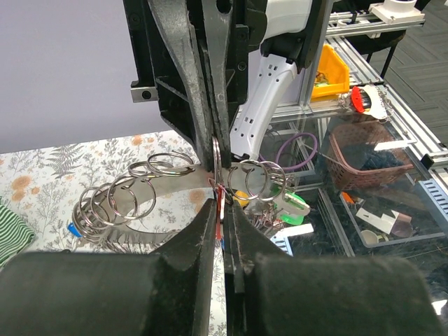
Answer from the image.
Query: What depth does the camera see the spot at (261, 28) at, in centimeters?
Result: 28.4 centimeters
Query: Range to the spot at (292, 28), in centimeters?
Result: 41.9 centimeters
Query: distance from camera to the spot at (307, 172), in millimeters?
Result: 657 millimeters
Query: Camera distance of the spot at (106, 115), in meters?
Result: 0.764 meters
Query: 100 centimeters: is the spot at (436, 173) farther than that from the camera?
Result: no
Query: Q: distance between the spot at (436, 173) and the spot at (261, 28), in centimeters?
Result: 59.8 centimeters
